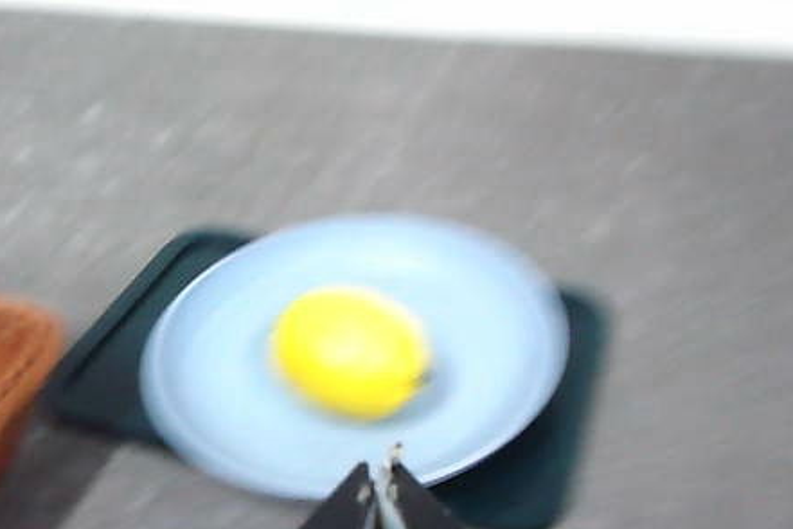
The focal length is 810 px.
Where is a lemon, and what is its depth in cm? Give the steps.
Pixel: (349, 353)
Edges: (285, 310), (415, 393)
Size in pixels = sqrt((415 - 285)^2 + (393 - 310)^2) = 154 px
Actual size ≈ 7.0 cm
Depth = focal length * actual size / size in pixels = 810 * 7.0 / 154 = 36.8 cm
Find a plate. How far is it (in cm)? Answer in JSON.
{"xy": [500, 303], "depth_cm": 42.2}
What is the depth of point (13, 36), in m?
0.81
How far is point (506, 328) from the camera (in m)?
0.41
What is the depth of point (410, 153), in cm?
59.0
